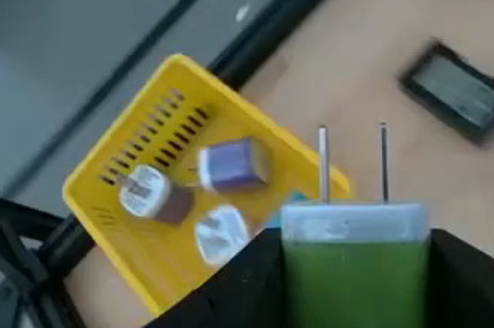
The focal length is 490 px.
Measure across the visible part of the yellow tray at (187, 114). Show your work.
Actual size ~ 11.3 cm
Edges: (100, 245), (261, 111)
Size in pixels = sqrt((261 - 100)**2 + (245 - 111)**2) = 209 px
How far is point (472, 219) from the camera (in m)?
0.25
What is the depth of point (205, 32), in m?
1.48
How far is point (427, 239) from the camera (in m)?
0.09
